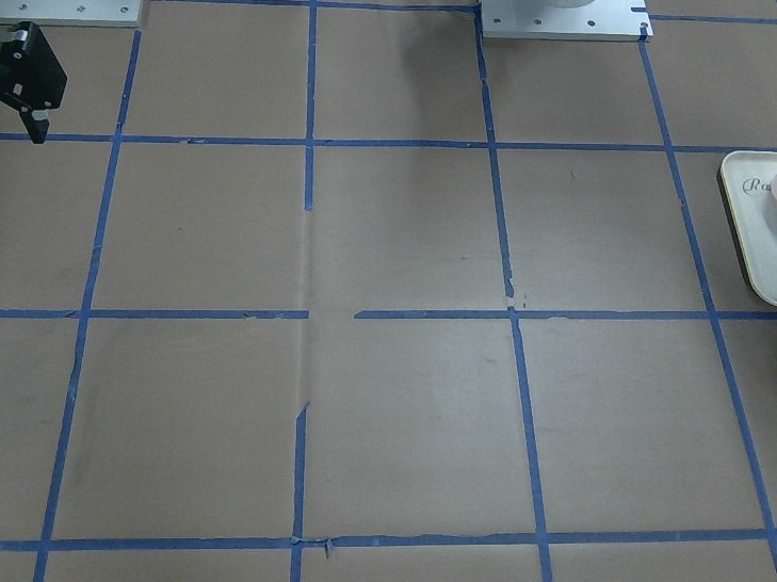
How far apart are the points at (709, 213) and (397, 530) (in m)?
0.551
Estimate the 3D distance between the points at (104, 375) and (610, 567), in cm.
55.8
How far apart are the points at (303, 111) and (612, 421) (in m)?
0.537
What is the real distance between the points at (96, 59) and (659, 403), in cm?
84.0
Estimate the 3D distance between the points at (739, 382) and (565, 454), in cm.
22.2
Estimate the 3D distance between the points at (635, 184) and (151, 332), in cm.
62.6
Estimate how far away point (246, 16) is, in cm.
107.5
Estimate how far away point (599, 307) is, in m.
0.872
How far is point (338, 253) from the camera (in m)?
0.896
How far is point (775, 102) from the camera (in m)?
1.039
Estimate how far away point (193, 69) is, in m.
1.030
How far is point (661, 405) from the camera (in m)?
0.822
